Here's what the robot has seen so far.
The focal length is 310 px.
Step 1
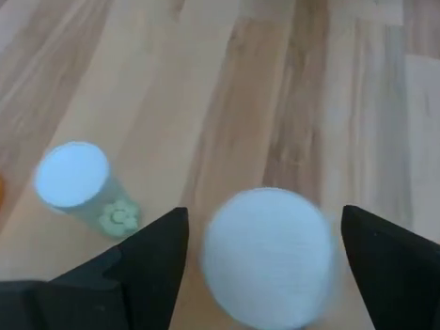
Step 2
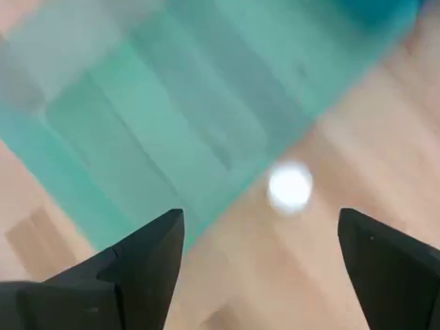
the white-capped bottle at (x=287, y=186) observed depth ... 26 centimeters
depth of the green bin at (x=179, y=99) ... 27 centimeters
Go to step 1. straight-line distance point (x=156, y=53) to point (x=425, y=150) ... 19 centimeters
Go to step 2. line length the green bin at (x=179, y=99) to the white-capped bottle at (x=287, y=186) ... 12 centimeters
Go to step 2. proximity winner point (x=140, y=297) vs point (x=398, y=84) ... point (x=140, y=297)
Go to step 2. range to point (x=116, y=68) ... 28 centimeters
